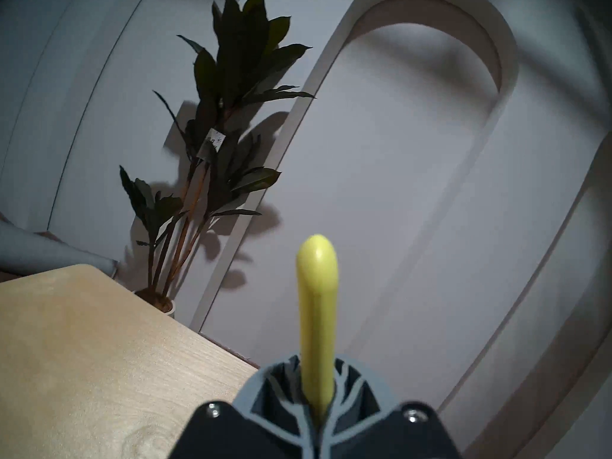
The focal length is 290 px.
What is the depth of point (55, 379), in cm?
22.1
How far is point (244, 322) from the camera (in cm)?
161.8
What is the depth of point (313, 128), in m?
1.39
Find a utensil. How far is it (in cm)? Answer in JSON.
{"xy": [317, 307], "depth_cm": 7.8}
